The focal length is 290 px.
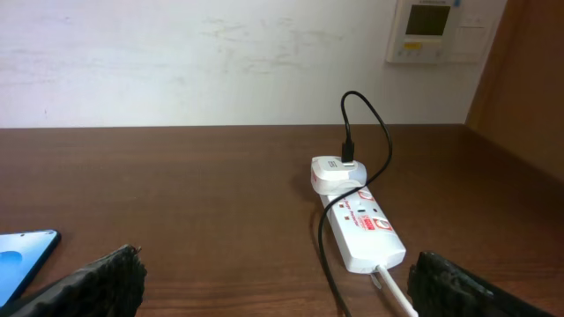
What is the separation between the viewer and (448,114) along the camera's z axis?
68.1cm

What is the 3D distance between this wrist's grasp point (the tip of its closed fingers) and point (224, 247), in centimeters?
24.3

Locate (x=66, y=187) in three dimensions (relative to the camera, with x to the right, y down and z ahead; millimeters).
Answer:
(-305, 44, 406)

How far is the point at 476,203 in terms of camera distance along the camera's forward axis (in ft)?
1.36

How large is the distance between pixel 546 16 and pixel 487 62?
0.12 meters

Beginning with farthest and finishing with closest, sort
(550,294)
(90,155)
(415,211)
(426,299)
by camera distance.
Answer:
(90,155), (415,211), (550,294), (426,299)

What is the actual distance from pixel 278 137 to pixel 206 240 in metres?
0.30

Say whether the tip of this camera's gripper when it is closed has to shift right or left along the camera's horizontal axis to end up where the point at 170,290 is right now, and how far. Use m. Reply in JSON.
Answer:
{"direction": "left", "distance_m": 0.104}

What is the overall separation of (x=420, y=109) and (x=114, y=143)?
0.66 m

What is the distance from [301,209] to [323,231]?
4.7cm

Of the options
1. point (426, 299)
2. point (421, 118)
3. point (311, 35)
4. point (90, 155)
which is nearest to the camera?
point (426, 299)

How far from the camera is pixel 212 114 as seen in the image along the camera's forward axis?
60.5 centimetres

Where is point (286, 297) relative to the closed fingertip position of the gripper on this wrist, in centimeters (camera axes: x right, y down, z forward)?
(0.7, 9.8, 17.6)

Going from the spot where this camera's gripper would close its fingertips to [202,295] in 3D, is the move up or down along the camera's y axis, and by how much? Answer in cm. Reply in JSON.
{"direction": "down", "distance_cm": 9.5}

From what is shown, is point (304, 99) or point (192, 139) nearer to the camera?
point (192, 139)

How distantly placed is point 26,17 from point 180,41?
0.25 meters

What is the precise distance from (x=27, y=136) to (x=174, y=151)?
298mm

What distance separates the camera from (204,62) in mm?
550

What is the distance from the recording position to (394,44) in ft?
1.85

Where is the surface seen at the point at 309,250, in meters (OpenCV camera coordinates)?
(0.034, 0.105, 0.323)

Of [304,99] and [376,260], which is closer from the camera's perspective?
[376,260]

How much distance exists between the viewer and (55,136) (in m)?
0.54

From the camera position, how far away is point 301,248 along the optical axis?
324mm

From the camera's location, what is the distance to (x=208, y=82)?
57.0 centimetres

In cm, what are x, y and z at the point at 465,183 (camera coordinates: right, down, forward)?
(30.2, 4.2, 46.0)

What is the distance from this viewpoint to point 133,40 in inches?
20.27

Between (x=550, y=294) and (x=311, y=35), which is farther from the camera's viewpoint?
(x=311, y=35)
